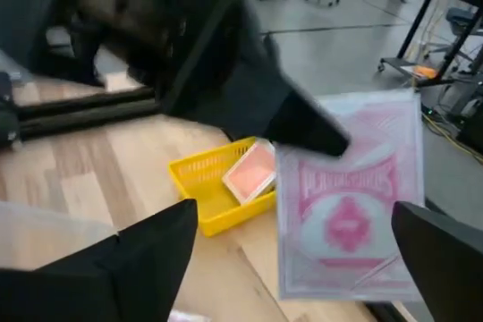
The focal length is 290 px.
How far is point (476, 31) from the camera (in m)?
3.40
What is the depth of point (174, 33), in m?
0.11
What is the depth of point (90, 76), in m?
0.10
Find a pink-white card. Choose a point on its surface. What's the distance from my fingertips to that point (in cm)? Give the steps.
Where the fingertips would meet: pixel (297, 211), depth ≈ 10.9 cm
Pink-white card: pixel (342, 264), depth ≈ 12.9 cm
Ahead = object depth − fingertip depth = 12.9 − 10.9 = 2.0 cm
Right of the fingertips ≈ 2.2 cm
Down from the fingertips ≈ 2.7 cm
Straight-line distance = √(ahead² + right² + down²) = √(2.0² + 2.2² + 2.7²) = 4.0 cm
